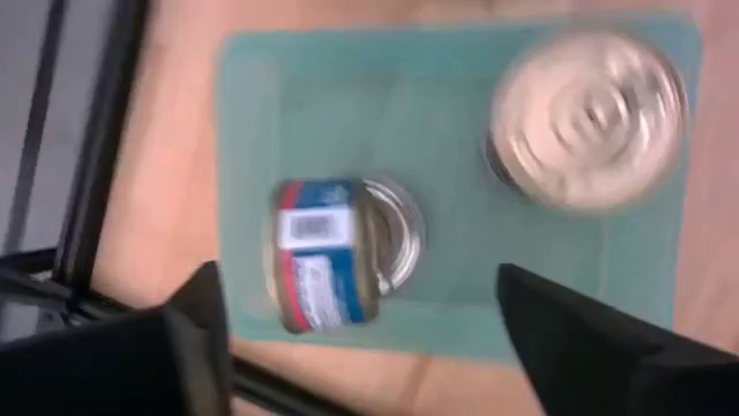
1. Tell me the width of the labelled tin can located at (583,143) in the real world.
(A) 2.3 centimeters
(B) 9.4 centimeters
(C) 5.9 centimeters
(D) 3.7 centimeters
(B)
